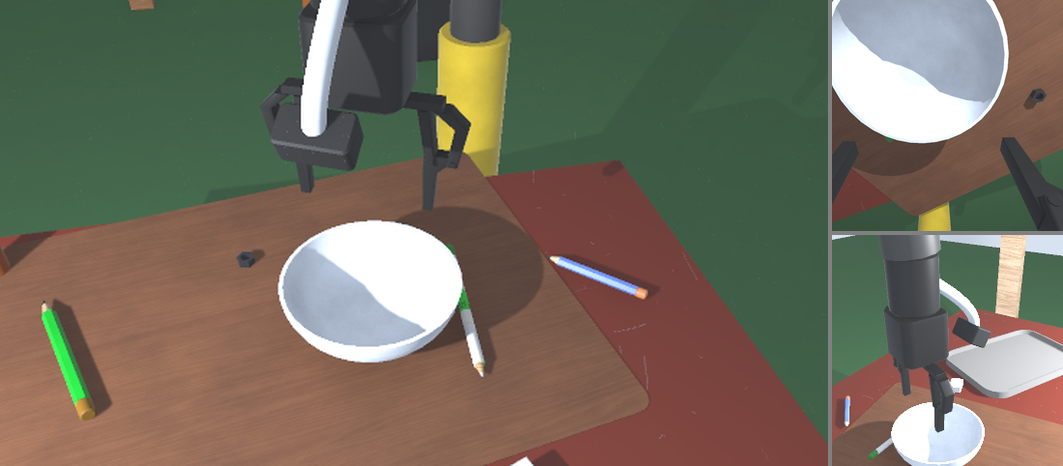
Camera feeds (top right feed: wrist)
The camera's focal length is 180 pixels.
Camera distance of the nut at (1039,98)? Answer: 20.2 cm
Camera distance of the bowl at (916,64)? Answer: 17.6 cm
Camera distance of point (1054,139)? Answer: 23.5 cm
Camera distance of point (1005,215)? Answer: 142.3 cm
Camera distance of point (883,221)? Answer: 137.5 cm
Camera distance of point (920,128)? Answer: 17.9 cm
